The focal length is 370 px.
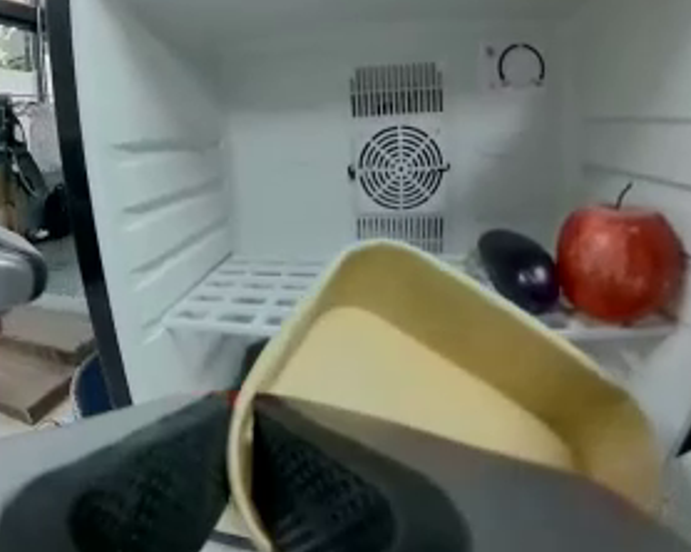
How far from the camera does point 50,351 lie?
4.877 ft

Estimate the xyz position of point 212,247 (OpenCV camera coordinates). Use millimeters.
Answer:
(-125, -25, 339)

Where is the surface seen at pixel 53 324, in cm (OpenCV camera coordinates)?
(-157.7, 33.4, 168.4)

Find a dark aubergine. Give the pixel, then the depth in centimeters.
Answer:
(518, 272), 25.7 centimeters

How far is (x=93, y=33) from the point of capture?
5.90 inches

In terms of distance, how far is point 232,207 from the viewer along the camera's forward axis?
378 mm

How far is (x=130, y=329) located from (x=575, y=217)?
30.4cm

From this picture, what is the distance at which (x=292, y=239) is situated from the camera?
1.313ft

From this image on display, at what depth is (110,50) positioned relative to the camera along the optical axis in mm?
165

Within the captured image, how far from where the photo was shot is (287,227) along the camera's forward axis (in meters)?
0.395

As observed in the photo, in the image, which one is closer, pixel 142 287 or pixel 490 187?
pixel 142 287

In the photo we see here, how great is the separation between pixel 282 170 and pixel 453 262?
0.192 meters

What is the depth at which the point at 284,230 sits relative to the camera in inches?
15.61

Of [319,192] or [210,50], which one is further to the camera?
[319,192]

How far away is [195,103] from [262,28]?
0.094 metres

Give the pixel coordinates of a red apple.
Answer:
[622, 257]

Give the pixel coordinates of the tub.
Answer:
(466, 376)

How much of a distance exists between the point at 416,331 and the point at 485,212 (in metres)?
0.258

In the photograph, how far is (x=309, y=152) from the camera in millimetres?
365

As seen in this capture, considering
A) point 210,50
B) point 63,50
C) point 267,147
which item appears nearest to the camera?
point 63,50
